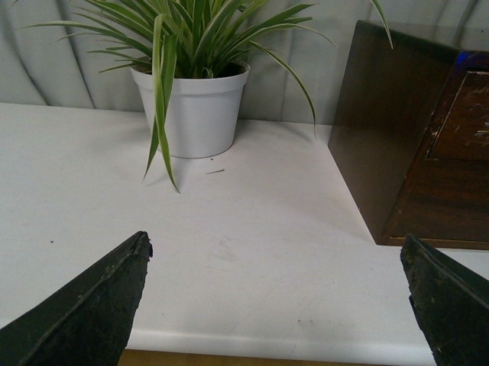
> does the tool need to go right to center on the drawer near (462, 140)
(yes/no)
yes
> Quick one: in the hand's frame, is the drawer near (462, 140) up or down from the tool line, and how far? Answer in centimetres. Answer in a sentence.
You'd move 3.4 cm down.
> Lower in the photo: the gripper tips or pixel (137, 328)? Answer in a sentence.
In the photo, pixel (137, 328) appears lower than the gripper tips.
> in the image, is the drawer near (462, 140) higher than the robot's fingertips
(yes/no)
Yes.
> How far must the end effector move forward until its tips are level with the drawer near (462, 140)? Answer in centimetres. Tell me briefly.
Roughly 18.1 cm ahead of the tips.
